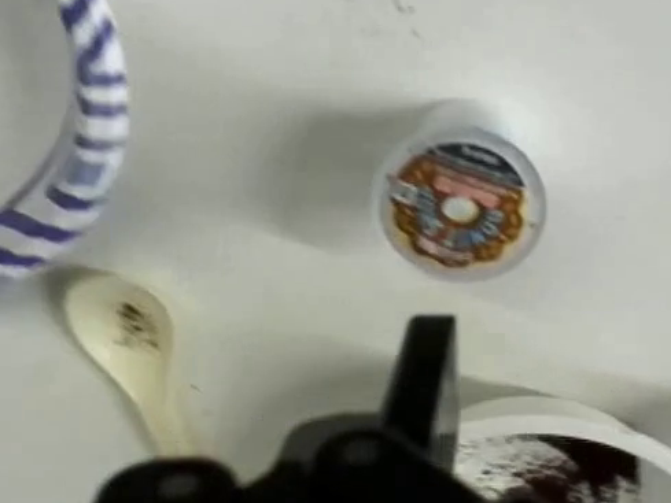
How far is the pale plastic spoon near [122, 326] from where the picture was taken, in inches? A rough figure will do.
15 inches
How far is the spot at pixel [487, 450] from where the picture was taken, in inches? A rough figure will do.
15 inches
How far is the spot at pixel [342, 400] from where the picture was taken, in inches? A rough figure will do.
15 inches
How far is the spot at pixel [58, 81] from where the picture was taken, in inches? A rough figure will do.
14 inches
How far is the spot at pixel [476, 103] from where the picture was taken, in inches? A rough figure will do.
13 inches
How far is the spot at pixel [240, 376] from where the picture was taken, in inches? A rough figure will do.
15 inches
